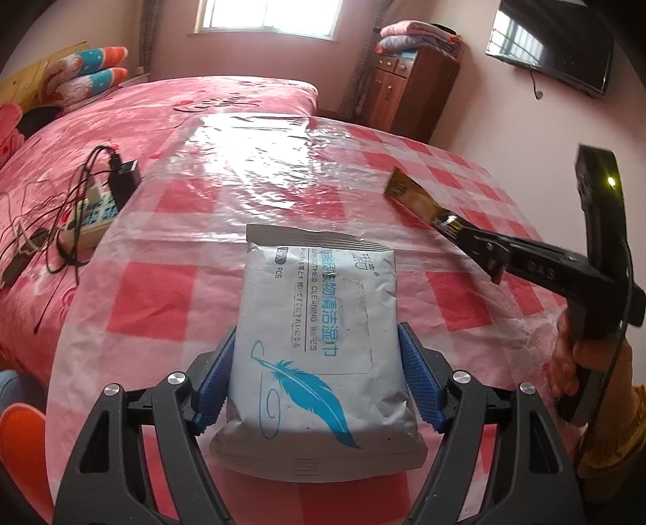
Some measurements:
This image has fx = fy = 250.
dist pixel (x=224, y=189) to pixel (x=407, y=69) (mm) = 1569
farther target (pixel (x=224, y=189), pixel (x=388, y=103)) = pixel (x=388, y=103)
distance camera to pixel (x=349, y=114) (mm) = 2173
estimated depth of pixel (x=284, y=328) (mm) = 107
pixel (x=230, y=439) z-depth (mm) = 73
